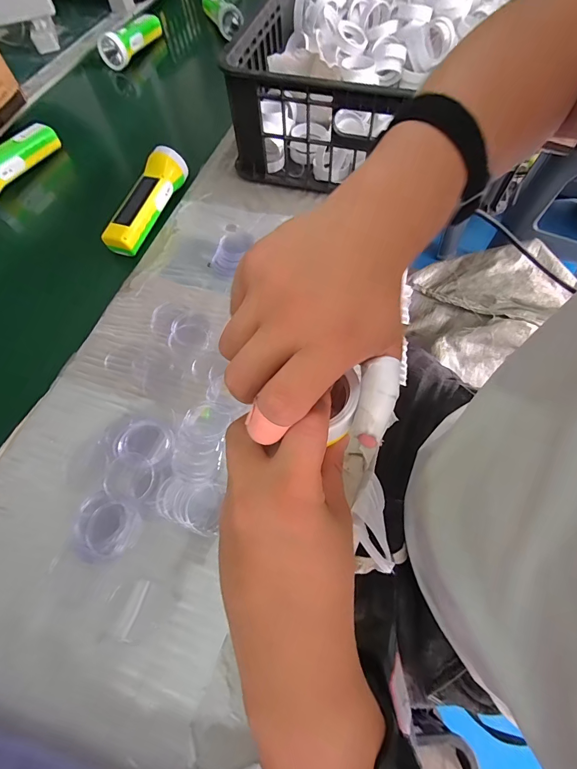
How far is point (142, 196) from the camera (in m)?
0.461
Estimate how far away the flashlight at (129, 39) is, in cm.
70.9
